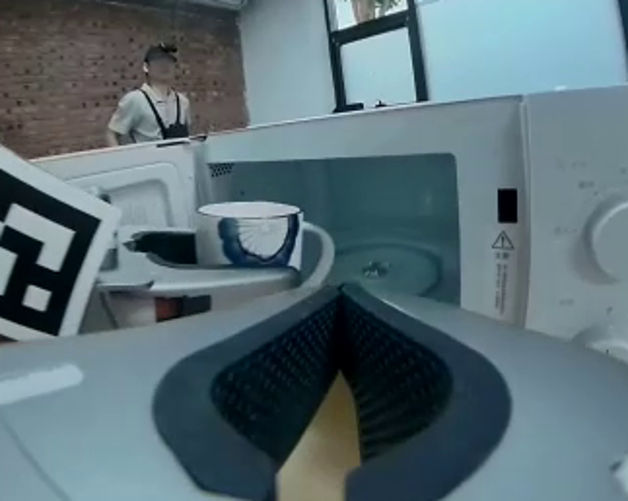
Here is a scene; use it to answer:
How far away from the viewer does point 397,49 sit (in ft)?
6.790

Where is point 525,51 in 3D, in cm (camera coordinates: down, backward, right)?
(-135.6, -147.4, 157.4)

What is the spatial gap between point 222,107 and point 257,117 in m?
0.428

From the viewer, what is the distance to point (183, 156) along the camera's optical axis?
1.029ft

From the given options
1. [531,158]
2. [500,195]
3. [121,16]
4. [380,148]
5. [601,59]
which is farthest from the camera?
[121,16]

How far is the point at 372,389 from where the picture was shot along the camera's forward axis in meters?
0.103

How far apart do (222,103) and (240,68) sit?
501 mm

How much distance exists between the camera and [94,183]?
9.96 inches

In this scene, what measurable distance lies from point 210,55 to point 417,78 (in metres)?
2.227

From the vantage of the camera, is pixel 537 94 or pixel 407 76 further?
pixel 407 76

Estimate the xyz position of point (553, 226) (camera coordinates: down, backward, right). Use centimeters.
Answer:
(-0.4, -12.3, 11.9)

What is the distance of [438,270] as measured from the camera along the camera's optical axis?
0.366 m

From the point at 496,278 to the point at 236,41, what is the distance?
12.038 feet

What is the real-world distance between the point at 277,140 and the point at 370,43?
2687mm

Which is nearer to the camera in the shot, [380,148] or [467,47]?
[380,148]

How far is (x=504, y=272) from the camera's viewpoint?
174 millimetres

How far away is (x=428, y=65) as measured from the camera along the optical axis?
6.466ft

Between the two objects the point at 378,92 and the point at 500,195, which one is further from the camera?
the point at 378,92

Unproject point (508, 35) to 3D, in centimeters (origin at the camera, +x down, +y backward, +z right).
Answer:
(-150.4, -149.1, 146.6)

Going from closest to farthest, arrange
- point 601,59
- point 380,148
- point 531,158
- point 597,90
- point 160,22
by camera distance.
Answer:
point 597,90, point 531,158, point 380,148, point 601,59, point 160,22

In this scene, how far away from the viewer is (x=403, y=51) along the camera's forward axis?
80.54 inches

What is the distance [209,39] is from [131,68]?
0.938 metres

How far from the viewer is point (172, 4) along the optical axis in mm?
2134
